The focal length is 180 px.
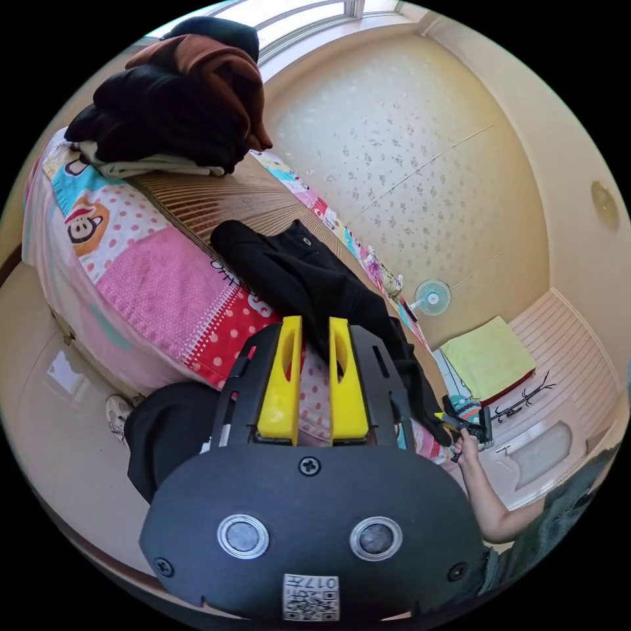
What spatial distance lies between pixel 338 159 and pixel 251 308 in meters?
1.61

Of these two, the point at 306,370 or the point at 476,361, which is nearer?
the point at 306,370

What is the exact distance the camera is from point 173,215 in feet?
0.54

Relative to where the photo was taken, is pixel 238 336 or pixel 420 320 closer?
pixel 238 336

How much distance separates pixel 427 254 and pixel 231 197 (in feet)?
5.87

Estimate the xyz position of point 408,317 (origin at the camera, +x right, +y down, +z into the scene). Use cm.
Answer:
(74.7, -4.2, 141.9)

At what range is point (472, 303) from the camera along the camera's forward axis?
68.89 inches

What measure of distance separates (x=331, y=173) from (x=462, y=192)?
1.19 m

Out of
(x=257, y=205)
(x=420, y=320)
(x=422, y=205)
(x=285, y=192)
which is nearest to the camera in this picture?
(x=257, y=205)

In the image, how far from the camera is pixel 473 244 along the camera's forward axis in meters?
1.36

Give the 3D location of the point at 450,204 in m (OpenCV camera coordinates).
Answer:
(1.189, -1.050, 1.200)

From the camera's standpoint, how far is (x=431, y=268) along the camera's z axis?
161.0 cm

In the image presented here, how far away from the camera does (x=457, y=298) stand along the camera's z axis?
1.75m

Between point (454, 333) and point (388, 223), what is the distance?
1.65 metres

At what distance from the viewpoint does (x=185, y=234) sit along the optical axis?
6.73 inches

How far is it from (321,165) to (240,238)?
1532 millimetres

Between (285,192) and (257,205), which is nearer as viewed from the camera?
(257,205)

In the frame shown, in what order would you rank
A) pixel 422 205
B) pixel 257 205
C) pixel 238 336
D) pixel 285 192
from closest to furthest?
pixel 238 336, pixel 257 205, pixel 285 192, pixel 422 205

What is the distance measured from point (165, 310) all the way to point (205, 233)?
130 mm

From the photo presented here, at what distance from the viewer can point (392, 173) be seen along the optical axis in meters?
1.15

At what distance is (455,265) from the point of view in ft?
5.05

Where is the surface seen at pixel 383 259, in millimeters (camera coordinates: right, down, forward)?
(625, -589, 1635)

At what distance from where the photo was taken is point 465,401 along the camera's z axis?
0.73 metres
